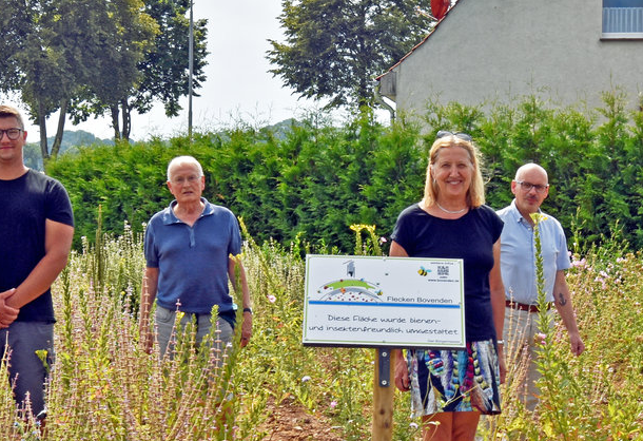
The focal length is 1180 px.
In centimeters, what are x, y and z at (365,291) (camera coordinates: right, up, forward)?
(15, -23, 390)

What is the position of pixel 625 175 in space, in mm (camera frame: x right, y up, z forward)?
(3383, 502, 12937)

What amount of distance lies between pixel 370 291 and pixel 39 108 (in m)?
43.2

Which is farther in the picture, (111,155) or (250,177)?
(111,155)

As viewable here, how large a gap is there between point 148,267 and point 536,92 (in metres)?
16.2

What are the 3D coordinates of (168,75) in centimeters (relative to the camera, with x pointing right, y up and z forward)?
(-752, 716, 5968)

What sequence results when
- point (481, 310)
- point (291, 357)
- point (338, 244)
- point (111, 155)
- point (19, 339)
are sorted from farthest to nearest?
point (111, 155), point (338, 244), point (291, 357), point (19, 339), point (481, 310)

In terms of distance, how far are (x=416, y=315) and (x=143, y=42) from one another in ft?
148

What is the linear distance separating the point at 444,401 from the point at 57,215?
2.43 m

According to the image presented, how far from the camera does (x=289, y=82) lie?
165ft

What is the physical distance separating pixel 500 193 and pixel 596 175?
1.28 m

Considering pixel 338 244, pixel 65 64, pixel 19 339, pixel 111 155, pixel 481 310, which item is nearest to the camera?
pixel 481 310

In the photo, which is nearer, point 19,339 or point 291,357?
point 19,339

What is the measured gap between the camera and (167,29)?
2407 inches

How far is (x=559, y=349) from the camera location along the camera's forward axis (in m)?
5.41

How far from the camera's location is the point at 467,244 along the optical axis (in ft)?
16.3

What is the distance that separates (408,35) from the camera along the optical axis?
49324 millimetres

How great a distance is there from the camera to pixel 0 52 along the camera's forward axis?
44718mm

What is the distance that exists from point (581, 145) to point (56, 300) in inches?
287

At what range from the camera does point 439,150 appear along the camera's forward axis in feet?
16.3

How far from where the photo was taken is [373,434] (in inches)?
151

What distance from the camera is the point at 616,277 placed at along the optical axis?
9535 mm
